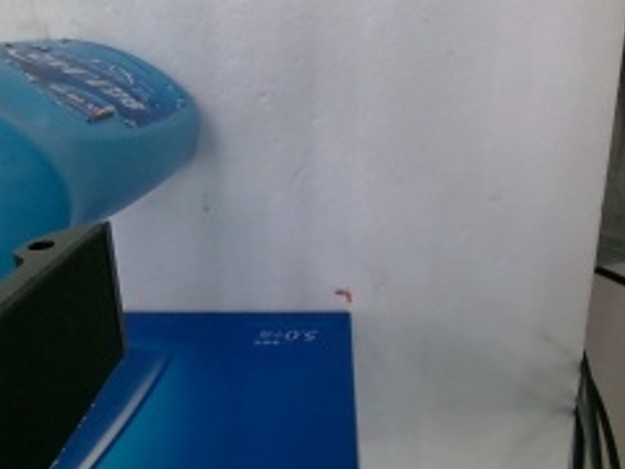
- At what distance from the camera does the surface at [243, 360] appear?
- I'd say 0.287 meters.
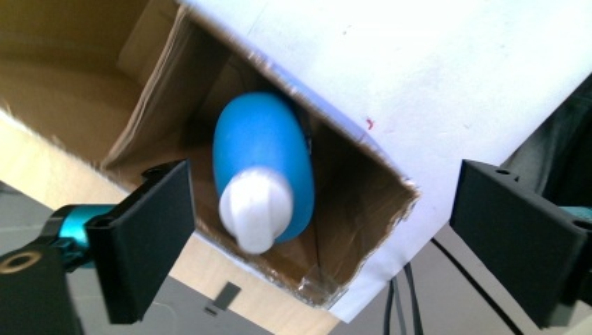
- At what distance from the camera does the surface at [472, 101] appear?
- I'd say 0.309 meters.
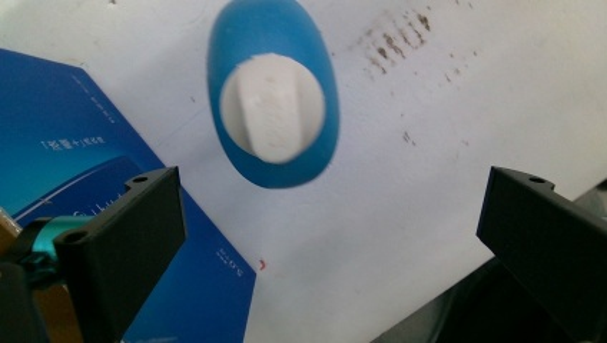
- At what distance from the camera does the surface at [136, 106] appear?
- I'd say 0.275 meters.
